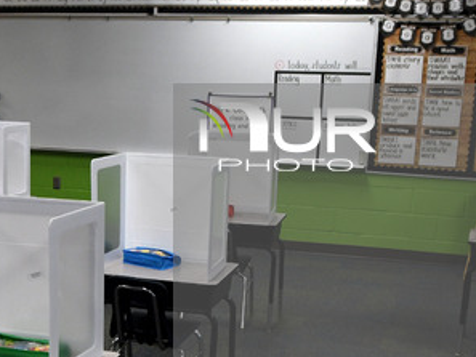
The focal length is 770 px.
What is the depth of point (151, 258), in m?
3.648
